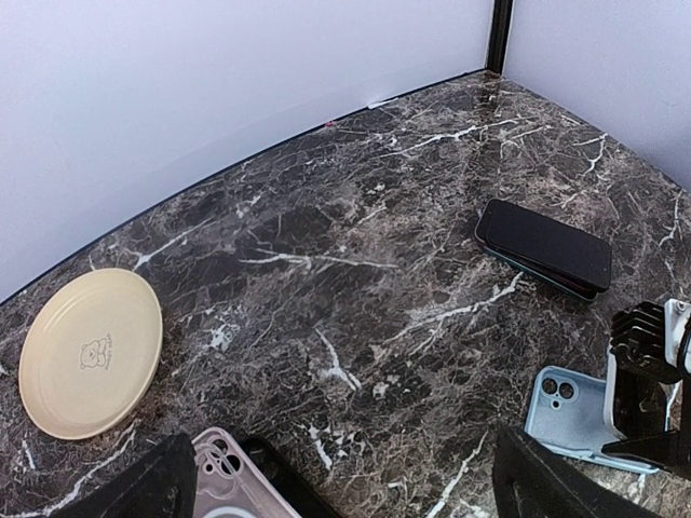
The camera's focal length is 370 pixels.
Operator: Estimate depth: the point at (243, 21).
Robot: about 41 cm
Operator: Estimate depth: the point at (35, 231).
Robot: about 40 cm
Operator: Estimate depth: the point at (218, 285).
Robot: about 38 cm
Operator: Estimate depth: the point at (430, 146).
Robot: about 51 cm
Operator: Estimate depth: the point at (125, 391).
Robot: about 30 cm
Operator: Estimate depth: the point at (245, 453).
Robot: about 26 cm
